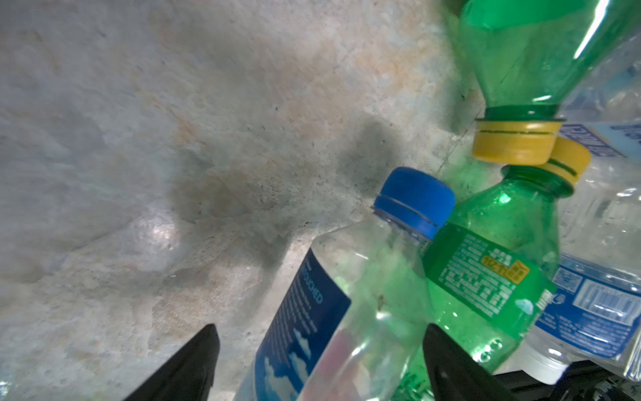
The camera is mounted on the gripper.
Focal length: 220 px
If the two objects were slid sideways until they lined up along the camera's line of sight, which would be blocked from view, the green bottle seen at (535, 45) or the blue label seen at (577, 309)?
Answer: the blue label
Viewing this photo on a small screen that starts at the top and scrolls down, which of the green bottle seen at (535, 45) or the blue label seen at (577, 309) comes into view first?
Answer: the green bottle
